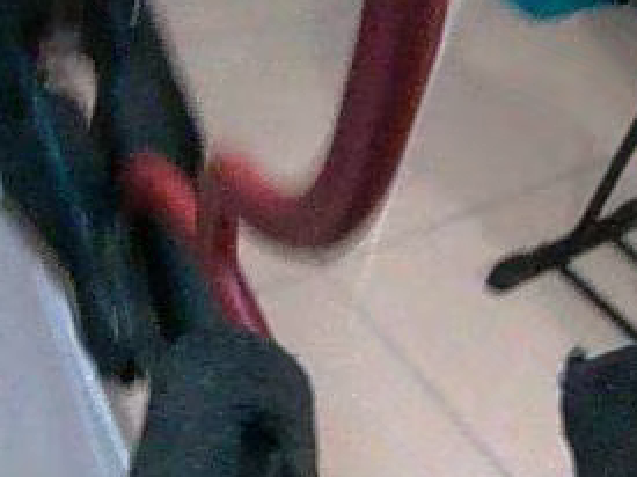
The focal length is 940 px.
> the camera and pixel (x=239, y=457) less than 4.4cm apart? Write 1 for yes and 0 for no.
0
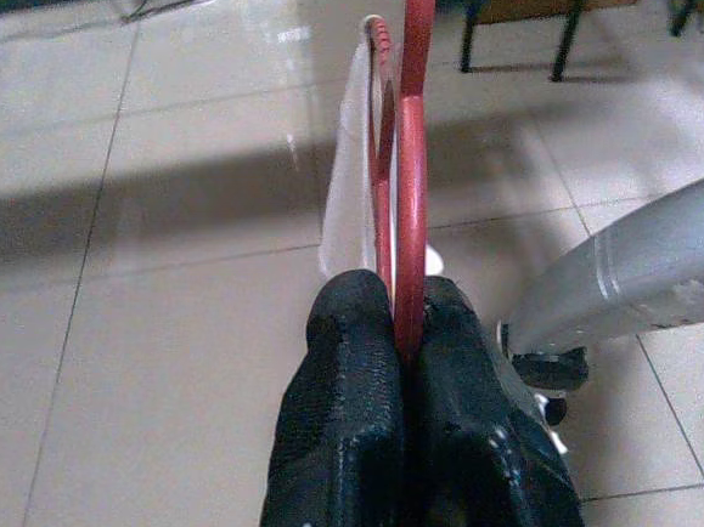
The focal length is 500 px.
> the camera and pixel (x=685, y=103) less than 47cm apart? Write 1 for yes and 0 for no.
0
